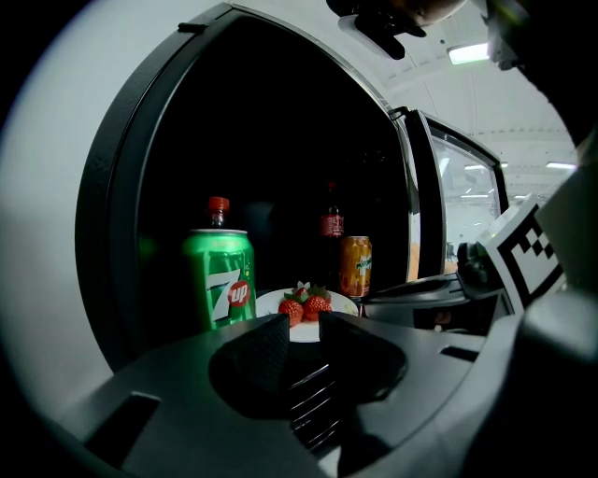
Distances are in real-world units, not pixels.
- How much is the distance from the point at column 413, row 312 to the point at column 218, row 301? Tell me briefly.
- Approximately 6.2 inches.
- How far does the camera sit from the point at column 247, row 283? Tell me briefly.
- It's roughly 4.1 inches from the lens.
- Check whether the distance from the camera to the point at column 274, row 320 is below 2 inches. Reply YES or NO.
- NO
